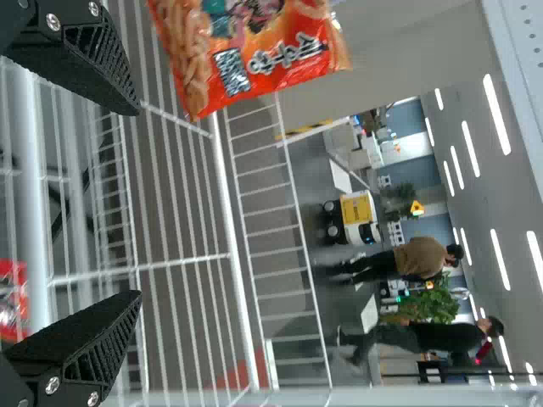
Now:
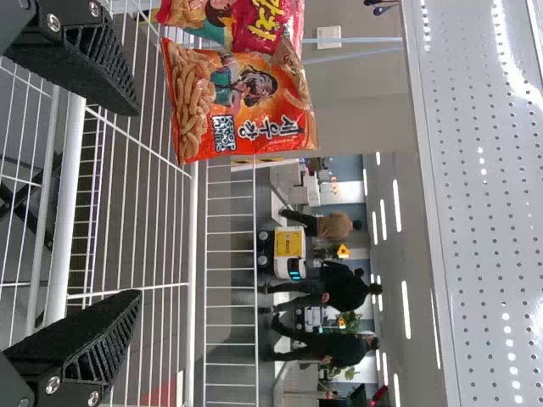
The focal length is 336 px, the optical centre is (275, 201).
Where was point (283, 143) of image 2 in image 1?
[306, 69]
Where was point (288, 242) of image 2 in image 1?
[355, 208]
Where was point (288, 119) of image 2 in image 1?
[306, 37]
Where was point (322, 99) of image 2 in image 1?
[362, 41]
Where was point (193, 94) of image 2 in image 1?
[186, 32]
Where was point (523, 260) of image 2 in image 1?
out of view
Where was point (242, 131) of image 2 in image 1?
[253, 65]
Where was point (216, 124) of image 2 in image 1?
[220, 62]
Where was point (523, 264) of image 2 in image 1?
out of view
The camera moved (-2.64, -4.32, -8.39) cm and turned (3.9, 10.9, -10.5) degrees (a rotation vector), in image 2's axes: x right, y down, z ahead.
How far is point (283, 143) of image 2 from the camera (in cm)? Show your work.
In image 1: (306, 69)
Lens distortion: small
With the camera's turn undone = (306, 69) rotated by (-3.9, -10.9, 10.5) degrees = (263, 97)
Parallax in y = 97 - 143 = -46 px
Pixels from centre = 97 - 201 = -104 px
Depth = (focal length * move down - pixels from centre * move ahead) / parallax = (336 * (-4.32) - (-104) * (-8.39)) / (-46) = (-1451.52 - 872.56) / (-46) = -2324.08 / (-46) = 50.5 cm
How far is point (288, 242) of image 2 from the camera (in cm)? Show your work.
In image 1: (355, 208)
Lens distortion: small
With the camera's turn undone = (355, 208) rotated by (-3.9, -10.9, 10.5) degrees = (286, 239)
Parallax in y = 239 - 242 = -3 px, too small to triangulate
Depth by eye: about 456.0 cm
